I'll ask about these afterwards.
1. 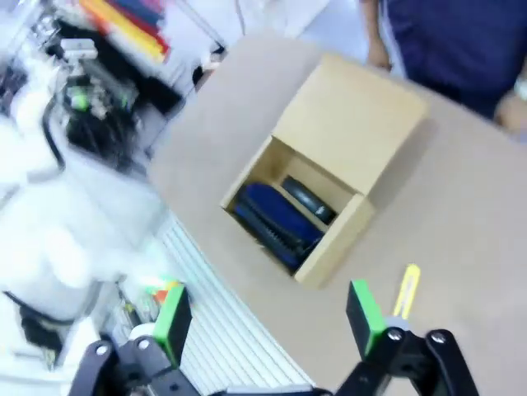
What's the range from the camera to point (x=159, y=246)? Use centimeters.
About 100.6 centimetres.

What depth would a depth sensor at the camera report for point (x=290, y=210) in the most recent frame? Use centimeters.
About 57.8 centimetres.

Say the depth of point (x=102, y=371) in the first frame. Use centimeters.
About 7.9 centimetres.

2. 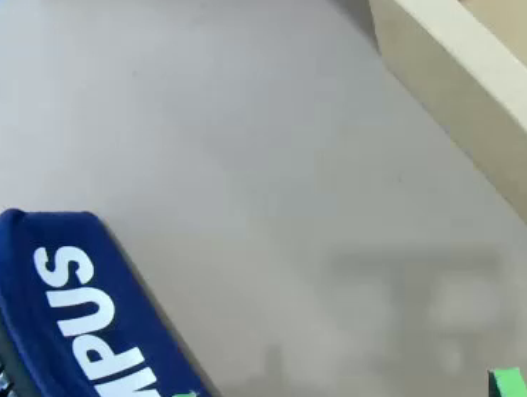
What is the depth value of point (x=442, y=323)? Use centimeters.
About 22.8 centimetres.

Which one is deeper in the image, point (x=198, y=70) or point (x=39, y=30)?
Point (x=39, y=30).

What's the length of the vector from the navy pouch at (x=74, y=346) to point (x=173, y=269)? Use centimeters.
About 7.2 centimetres.

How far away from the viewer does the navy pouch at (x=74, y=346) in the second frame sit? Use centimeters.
About 21.8 centimetres.

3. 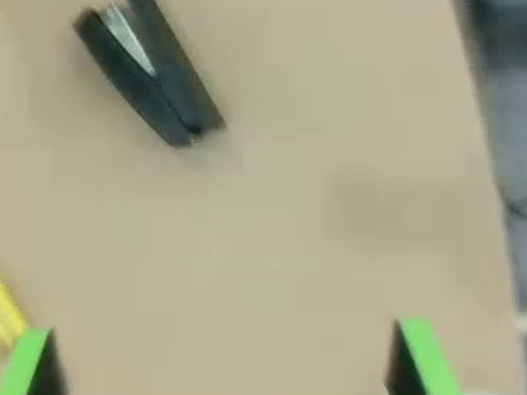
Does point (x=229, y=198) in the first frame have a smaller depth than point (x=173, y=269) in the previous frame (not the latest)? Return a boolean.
False

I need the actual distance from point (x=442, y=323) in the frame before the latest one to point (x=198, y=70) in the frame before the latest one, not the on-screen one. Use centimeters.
About 19.2 centimetres.

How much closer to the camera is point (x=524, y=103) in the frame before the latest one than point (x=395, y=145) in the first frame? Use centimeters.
28.3 centimetres.

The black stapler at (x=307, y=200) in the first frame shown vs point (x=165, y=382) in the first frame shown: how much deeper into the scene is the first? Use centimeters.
About 48.0 centimetres.

